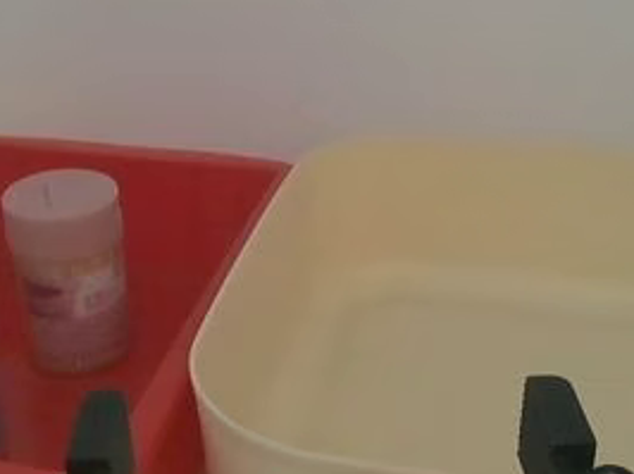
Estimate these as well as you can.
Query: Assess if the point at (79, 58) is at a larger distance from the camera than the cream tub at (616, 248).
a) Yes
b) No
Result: a
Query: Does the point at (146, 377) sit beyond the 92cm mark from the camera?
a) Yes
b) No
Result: b
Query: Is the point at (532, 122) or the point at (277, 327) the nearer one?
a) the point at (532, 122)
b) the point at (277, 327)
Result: b
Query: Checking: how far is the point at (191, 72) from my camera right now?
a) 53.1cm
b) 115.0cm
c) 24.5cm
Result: a
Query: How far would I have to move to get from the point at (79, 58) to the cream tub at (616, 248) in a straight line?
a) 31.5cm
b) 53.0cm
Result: a
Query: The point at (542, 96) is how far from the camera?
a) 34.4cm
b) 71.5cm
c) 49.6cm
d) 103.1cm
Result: c
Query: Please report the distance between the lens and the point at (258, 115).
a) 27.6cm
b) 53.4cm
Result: b
